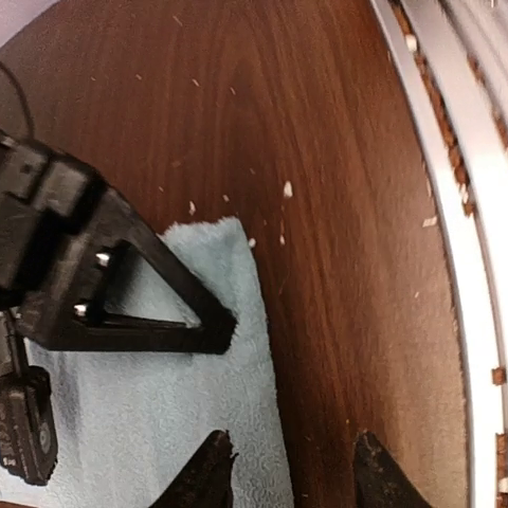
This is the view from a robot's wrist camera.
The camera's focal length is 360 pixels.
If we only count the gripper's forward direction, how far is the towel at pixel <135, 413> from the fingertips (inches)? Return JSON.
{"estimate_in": 1.9}

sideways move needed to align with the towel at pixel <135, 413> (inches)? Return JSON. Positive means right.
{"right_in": -3.0}

